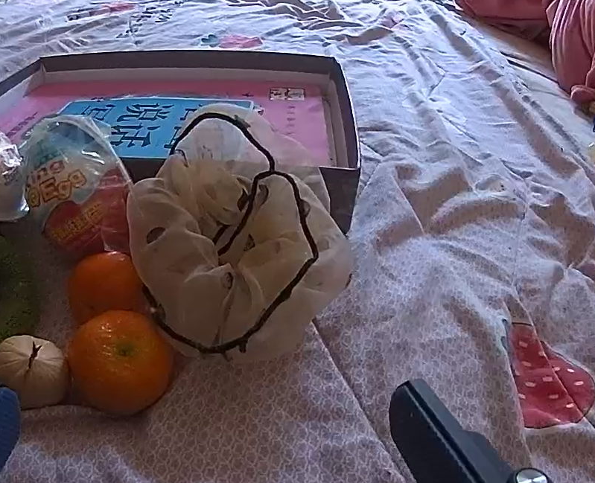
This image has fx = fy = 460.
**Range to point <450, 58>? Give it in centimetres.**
55.7 centimetres.

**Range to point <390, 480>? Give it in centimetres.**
14.4 centimetres.

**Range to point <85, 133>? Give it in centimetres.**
18.9 centimetres.

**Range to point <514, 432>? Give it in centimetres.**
15.4 centimetres.

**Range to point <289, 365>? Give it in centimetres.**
17.9 centimetres.

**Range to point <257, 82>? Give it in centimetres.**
41.1 centimetres.

